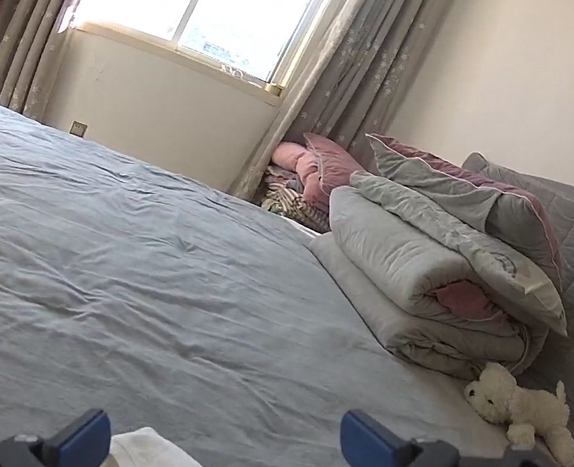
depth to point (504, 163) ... 174 cm
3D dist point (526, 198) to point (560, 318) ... 31 cm
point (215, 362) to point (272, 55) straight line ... 246 cm
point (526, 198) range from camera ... 92 cm
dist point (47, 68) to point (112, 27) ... 44 cm
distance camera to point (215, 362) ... 54 cm
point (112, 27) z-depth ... 220 cm
